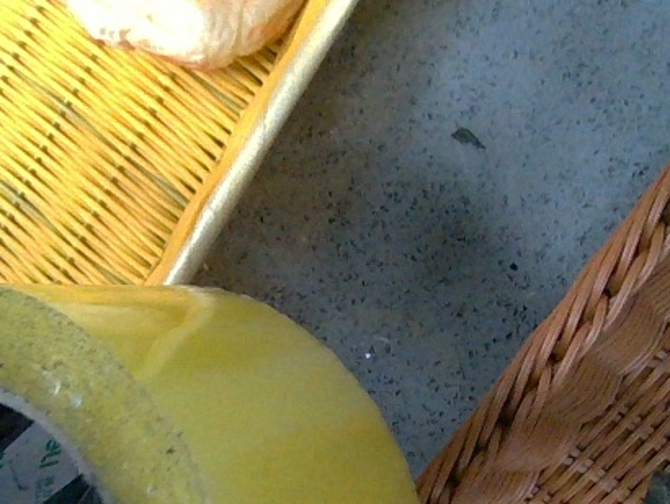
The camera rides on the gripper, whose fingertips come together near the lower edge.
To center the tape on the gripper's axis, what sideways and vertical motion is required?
Left: 14 millimeters, up: 14 millimeters
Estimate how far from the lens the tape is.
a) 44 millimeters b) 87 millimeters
b)
